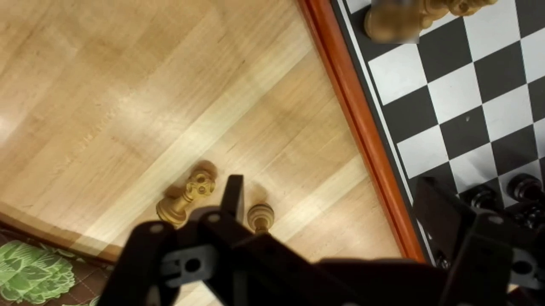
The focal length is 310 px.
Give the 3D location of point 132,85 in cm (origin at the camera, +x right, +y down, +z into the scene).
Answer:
(-11.9, -5.8, 26.6)

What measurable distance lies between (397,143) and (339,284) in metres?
0.23

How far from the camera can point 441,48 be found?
0.824 ft

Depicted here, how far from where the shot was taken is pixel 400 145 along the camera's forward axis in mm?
280

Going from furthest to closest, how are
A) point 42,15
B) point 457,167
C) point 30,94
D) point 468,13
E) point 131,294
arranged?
point 457,167 → point 30,94 → point 42,15 → point 468,13 → point 131,294

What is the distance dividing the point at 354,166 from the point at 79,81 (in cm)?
25.5

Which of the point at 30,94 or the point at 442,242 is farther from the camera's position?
the point at 30,94

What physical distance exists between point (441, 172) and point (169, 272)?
0.894 ft

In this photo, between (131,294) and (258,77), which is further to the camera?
(258,77)

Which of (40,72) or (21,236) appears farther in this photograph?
(21,236)

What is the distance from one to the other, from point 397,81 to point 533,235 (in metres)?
0.17

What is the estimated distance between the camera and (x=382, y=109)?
0.27m

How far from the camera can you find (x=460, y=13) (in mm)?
207

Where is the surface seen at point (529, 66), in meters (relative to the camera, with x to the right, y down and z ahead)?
(0.215, -0.073, 0.262)

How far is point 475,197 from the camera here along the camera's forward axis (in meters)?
0.30

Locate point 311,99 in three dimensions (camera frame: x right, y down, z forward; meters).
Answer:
(0.035, -0.048, 0.279)

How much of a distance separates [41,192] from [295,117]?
254 millimetres

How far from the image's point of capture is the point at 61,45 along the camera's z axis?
25.2 centimetres

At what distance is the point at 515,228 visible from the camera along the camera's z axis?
0.11 metres

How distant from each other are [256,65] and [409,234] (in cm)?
22.4

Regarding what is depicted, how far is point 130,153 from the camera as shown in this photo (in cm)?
28.9

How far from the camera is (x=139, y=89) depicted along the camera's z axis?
0.27 m

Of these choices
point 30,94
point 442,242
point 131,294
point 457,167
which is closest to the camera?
point 131,294
